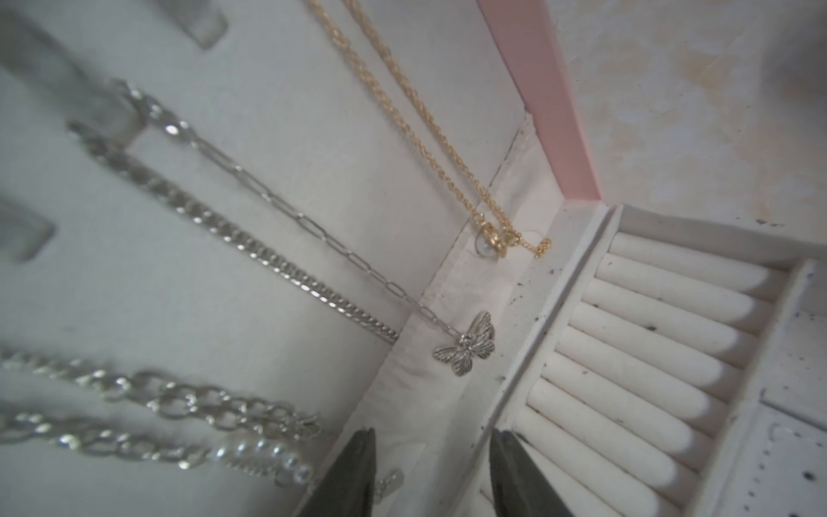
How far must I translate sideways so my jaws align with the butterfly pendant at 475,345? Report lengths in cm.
right by 2.2 centimeters
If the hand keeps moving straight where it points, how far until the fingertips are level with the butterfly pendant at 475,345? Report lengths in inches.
1.3 inches
